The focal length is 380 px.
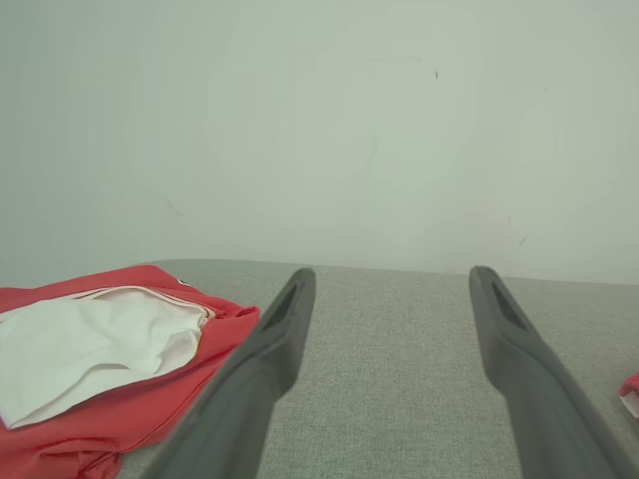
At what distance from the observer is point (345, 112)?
57.2cm

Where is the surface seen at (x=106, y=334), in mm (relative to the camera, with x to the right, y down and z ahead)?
(-140, 64, 274)

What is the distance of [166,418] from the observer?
0.780ft

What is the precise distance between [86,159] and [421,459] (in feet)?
2.123

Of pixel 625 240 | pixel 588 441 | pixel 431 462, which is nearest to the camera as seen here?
pixel 588 441

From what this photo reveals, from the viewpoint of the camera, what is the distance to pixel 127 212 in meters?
0.665

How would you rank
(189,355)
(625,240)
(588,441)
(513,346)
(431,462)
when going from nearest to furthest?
(588,441) < (513,346) < (431,462) < (189,355) < (625,240)

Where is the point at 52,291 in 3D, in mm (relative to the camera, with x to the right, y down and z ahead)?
(-197, 40, 314)

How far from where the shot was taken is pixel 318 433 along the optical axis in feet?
0.787

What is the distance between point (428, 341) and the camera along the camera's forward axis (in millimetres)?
317

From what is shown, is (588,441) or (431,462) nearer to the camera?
(588,441)

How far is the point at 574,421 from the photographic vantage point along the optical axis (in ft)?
0.185

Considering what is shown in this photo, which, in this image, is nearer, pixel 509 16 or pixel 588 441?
pixel 588 441

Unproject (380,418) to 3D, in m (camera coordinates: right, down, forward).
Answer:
(0.041, 0.122, 0.245)

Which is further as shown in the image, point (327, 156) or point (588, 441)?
point (327, 156)

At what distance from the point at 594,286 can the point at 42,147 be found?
2.703 ft

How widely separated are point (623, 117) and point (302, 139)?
49.1cm

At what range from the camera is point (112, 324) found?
282mm

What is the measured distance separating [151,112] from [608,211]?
2.393 feet

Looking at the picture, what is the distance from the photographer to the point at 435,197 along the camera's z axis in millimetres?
590

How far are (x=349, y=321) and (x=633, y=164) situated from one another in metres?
0.539

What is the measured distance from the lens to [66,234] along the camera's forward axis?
27.24 inches

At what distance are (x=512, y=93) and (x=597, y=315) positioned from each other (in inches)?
13.53
